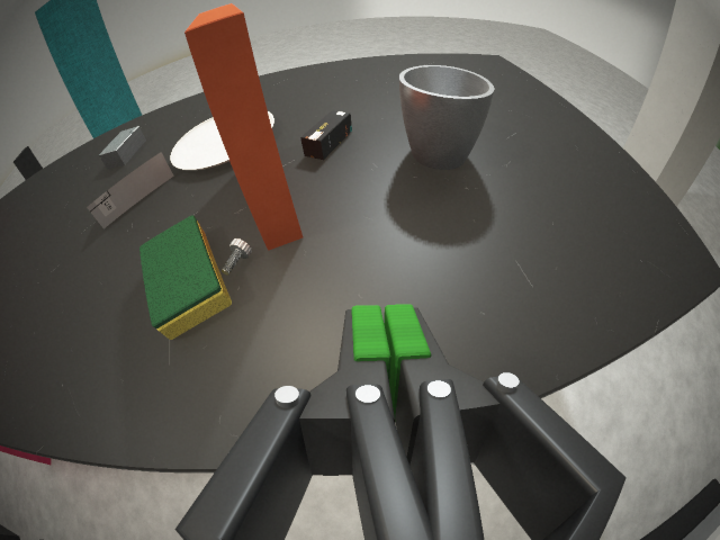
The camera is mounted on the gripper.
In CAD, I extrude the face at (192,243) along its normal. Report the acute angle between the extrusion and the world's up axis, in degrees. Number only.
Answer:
0
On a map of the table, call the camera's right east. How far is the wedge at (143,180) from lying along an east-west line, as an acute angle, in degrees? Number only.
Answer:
44
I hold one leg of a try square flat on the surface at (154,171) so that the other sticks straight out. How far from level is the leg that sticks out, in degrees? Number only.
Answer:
0
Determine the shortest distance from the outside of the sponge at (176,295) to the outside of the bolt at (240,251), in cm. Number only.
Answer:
0.3
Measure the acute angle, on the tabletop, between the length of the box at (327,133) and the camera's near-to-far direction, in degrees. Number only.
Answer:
31
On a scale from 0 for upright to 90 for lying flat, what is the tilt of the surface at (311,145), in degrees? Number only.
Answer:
1
